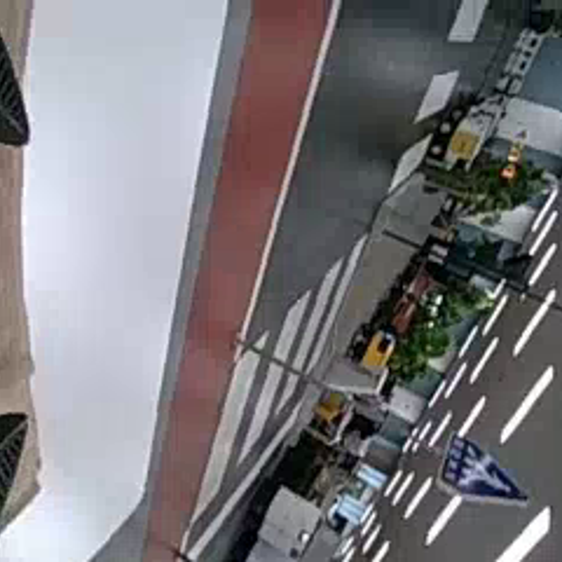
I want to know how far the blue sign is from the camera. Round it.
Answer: 296cm
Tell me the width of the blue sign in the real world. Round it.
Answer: 48cm
